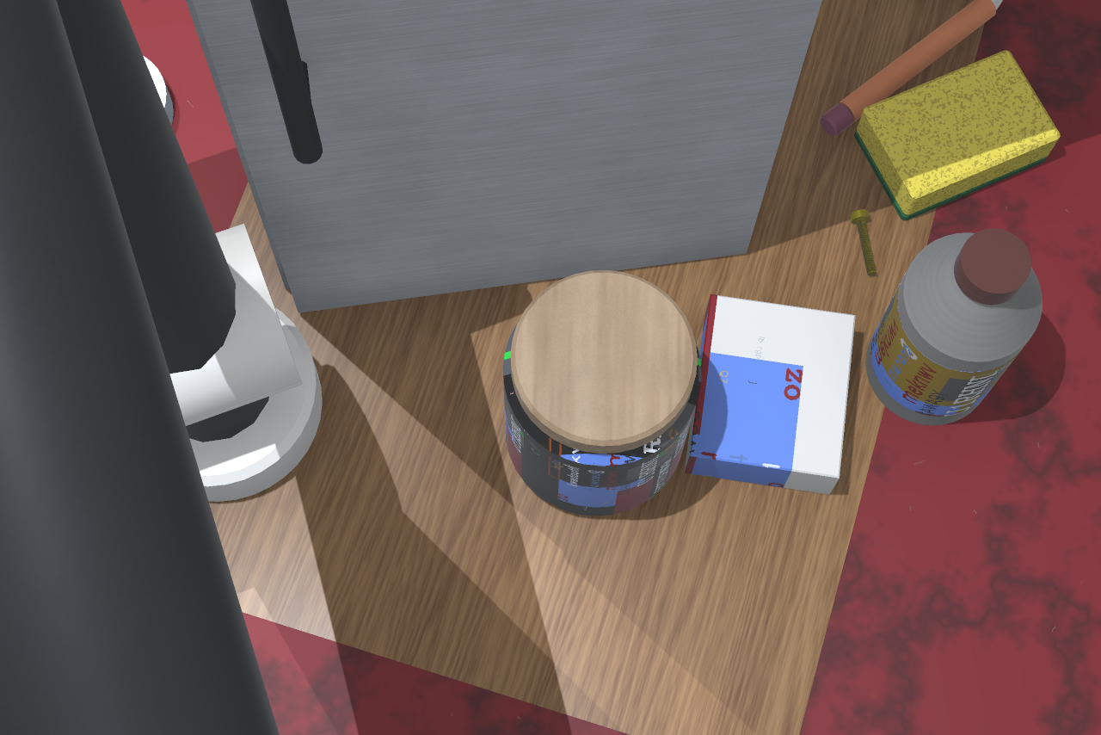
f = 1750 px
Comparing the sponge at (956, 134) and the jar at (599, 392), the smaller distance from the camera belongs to the jar.
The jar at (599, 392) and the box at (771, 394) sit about 0.120 m from each other.
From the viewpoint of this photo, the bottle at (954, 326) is 0.765 m away.
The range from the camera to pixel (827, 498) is 0.847 m.
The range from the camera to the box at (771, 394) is 0.832 m.
